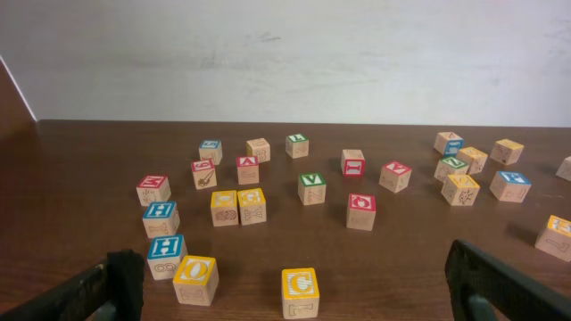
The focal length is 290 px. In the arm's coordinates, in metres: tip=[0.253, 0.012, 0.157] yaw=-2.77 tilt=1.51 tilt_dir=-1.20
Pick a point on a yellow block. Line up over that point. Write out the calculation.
Yellow block: pixel (300, 288)
Going straight down, the gripper lands: below the picture
Error right in the picture ≈ 0.014 m
Error up in the picture ≈ 0.091 m
Picture right, in the arm's axes = (cos(yaw), sin(yaw)) = (cos(-2.77), sin(-2.77)) = (-0.932, -0.363)
Picture up, in the arm's axes = (-sin(yaw), cos(yaw)) = (0.363, -0.932)
Move = error right × picture right + error up × picture up = 0.014 × (-0.932, -0.363) + 0.091 × (0.363, -0.932) = (0.020, -0.090) m
Target = tip + move = (0.253, 0.012) + (0.020, -0.090) = (0.273, -0.078) m
Distance to move = √(0.020² + (-0.090)²) = 0.092 m
Lined up already (within 0.02 m)? 0.092 ≥ 0.02, so no
